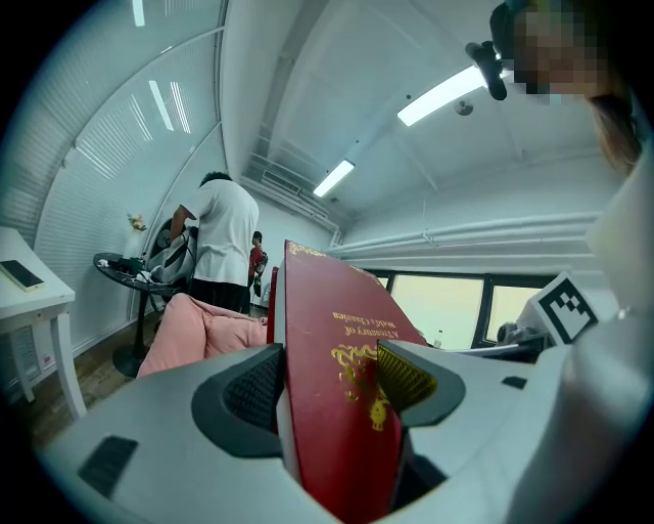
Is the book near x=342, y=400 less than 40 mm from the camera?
no
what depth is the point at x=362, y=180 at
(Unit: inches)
The camera is 109.7 in from the point at x=362, y=180.
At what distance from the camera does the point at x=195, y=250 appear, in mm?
About 770 mm.
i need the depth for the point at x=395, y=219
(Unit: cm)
About 268.1 cm from the camera.
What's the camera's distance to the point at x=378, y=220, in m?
About 3.113 m from the camera.
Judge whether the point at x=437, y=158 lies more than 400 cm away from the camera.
no
